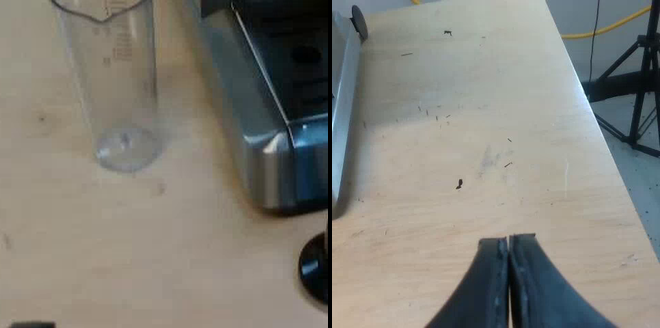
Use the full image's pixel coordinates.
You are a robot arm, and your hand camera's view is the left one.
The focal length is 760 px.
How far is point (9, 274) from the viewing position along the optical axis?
0.41 meters

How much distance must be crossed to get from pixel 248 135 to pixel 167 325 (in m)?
0.11

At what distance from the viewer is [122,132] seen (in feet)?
1.43

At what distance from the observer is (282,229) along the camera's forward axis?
41.9cm

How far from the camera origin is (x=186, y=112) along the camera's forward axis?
491mm

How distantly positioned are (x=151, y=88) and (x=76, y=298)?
0.12m

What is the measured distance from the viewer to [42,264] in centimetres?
41.4

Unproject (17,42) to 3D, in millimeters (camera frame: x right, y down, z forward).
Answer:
(-100, -84, 552)

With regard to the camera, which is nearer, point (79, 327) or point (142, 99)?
point (79, 327)

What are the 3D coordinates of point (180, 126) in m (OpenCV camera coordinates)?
(0.010, -0.024, 0.483)

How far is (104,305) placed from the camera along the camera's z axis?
392 mm

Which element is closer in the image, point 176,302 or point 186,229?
point 176,302

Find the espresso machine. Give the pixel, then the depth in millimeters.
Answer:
(265, 116), 405 millimeters

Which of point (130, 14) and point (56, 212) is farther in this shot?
point (56, 212)

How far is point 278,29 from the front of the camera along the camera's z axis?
454mm

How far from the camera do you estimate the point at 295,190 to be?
40.6 centimetres

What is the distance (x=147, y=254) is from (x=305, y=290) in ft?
0.29

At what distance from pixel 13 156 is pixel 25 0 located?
0.532 feet

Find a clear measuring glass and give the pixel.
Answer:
(106, 66)
